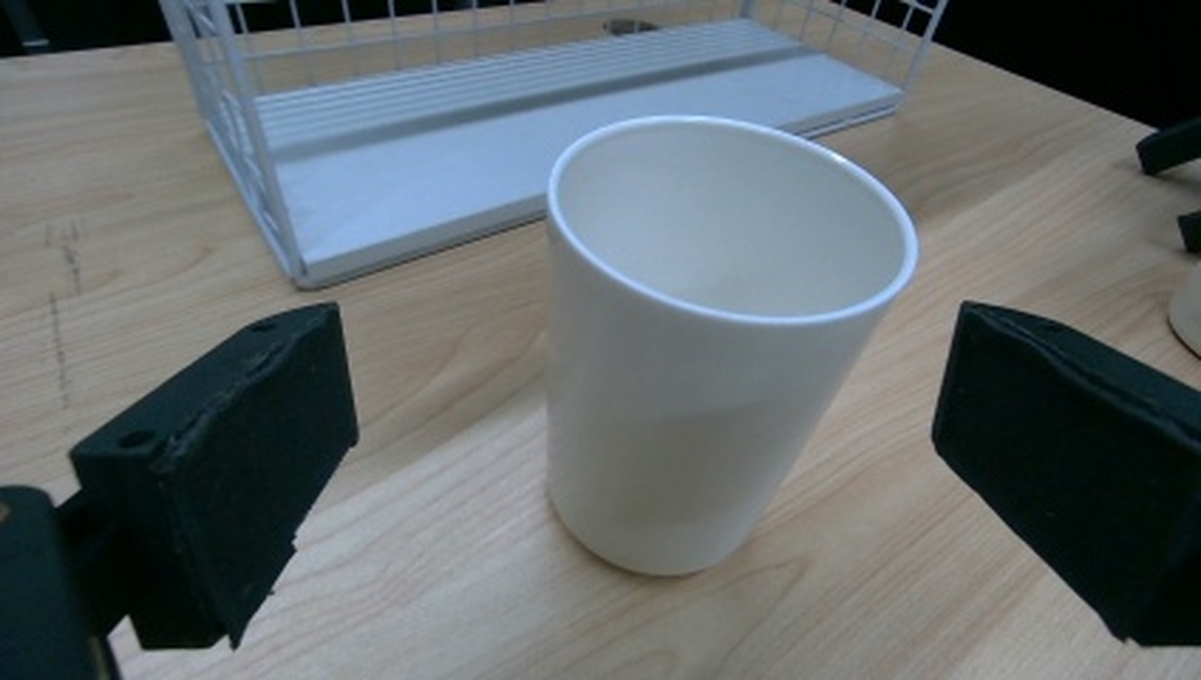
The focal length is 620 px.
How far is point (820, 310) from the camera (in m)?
0.150
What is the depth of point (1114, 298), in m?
0.293
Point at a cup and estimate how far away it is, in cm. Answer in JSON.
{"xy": [709, 352], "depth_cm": 10.3}
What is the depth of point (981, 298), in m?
0.281
